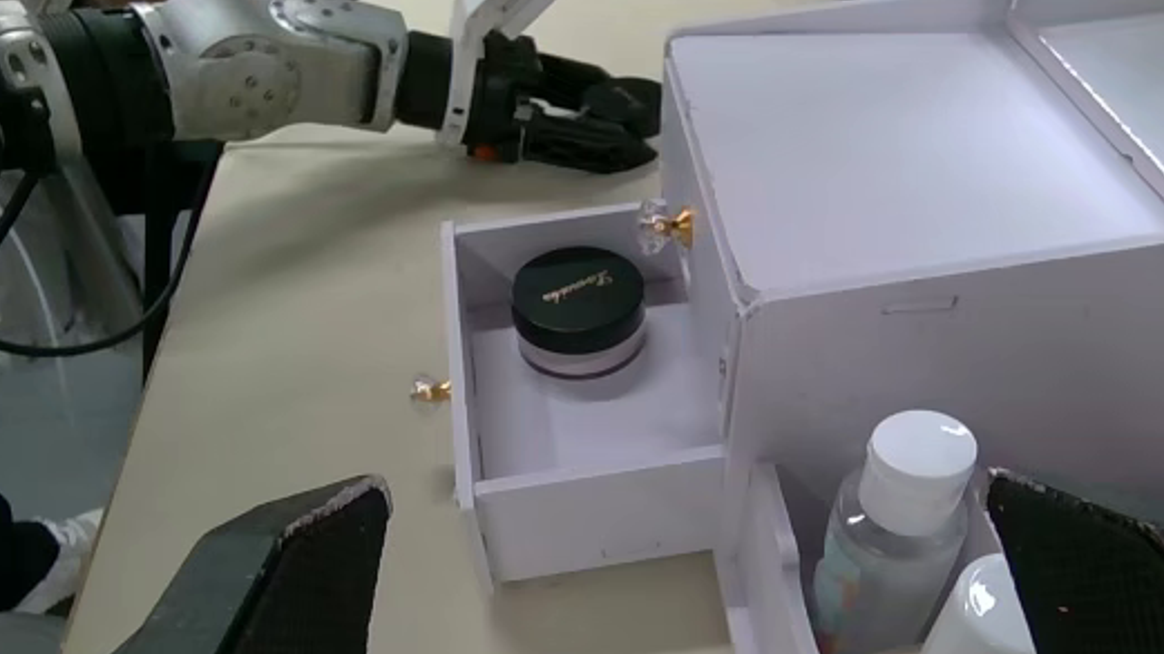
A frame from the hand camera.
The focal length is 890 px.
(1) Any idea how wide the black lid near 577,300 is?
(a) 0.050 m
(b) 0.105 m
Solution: a
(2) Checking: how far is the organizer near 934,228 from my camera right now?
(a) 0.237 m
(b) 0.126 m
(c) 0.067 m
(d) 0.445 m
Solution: a
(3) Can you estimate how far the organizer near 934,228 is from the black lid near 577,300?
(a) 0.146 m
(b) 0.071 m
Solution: a
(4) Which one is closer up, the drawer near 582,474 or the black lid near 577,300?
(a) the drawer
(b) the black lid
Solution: a
